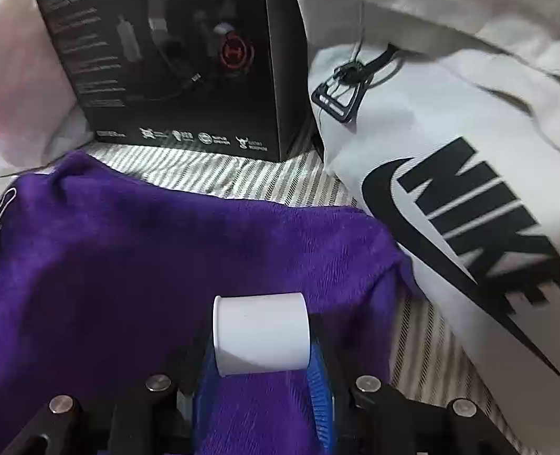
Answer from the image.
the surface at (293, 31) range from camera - 19 cm.
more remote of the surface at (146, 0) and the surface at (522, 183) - The surface at (146, 0).
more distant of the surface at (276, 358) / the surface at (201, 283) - The surface at (201, 283).
